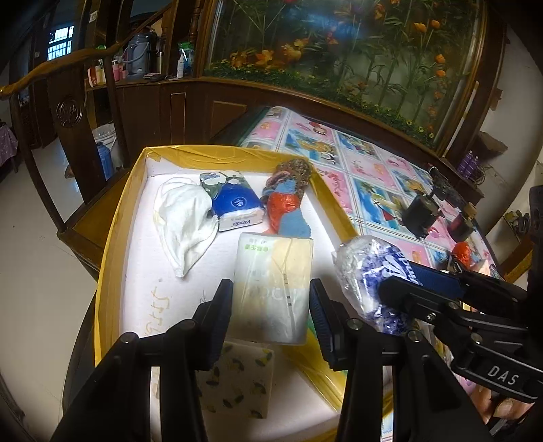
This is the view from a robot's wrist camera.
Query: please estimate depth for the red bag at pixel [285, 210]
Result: 21.3 centimeters
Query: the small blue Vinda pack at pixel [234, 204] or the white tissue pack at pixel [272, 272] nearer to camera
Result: the white tissue pack
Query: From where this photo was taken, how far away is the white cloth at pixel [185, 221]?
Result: 17.7 centimeters
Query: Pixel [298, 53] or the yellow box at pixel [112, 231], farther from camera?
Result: pixel [298, 53]
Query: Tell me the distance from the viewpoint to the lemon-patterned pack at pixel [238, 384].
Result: 10.5 centimeters
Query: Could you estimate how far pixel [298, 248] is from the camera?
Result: 12.7 centimeters
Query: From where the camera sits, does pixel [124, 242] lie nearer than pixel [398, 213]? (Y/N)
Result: Y
